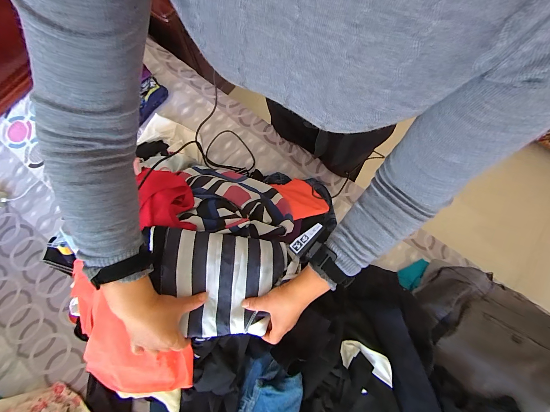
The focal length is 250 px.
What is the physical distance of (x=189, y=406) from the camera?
1.654 feet

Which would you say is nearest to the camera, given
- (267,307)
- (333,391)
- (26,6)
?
(26,6)

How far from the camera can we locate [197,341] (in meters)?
0.434

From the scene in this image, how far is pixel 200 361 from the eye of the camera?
0.446 metres

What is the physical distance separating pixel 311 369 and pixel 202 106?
32.76 inches

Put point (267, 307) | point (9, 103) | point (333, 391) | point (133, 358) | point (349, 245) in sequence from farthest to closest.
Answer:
1. point (9, 103)
2. point (333, 391)
3. point (133, 358)
4. point (267, 307)
5. point (349, 245)

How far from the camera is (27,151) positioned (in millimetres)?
797

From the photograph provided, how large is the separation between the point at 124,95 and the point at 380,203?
321mm

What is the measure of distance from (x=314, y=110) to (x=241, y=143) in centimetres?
60.8

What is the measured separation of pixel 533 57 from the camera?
0.139 metres

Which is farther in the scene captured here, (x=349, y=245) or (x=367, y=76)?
(x=349, y=245)

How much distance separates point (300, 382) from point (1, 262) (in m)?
0.925

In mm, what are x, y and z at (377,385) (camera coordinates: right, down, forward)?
(201, 352, 482)

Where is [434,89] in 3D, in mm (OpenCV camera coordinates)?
(114, -83, 176)

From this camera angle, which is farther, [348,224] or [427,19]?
[348,224]

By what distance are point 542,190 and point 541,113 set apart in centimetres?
185.4

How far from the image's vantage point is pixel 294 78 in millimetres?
224

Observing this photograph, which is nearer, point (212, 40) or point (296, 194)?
point (212, 40)

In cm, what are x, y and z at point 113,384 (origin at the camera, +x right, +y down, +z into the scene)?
(-30.5, 33.8, 46.7)

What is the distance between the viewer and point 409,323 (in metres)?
0.537

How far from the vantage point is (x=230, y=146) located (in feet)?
2.684

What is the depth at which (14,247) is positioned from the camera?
74.8 centimetres

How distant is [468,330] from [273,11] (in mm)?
685
